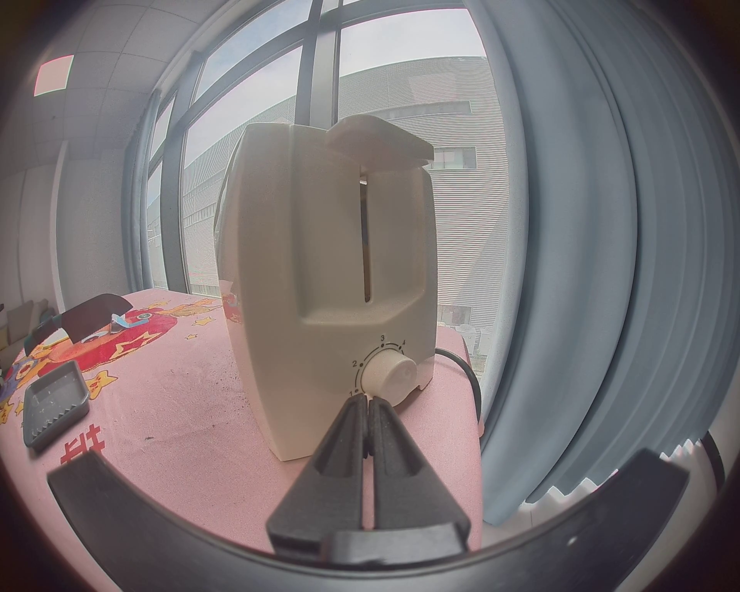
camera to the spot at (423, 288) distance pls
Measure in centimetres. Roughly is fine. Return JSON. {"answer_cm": 12}
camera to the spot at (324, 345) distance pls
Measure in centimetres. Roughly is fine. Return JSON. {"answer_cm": 8}
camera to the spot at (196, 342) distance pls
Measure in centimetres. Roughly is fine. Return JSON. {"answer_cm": 20}
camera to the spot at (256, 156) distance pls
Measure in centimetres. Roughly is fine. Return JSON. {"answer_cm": 6}
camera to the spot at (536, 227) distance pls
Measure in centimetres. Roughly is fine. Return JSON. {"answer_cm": 29}
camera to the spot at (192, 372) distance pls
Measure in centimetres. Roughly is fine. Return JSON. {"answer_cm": 15}
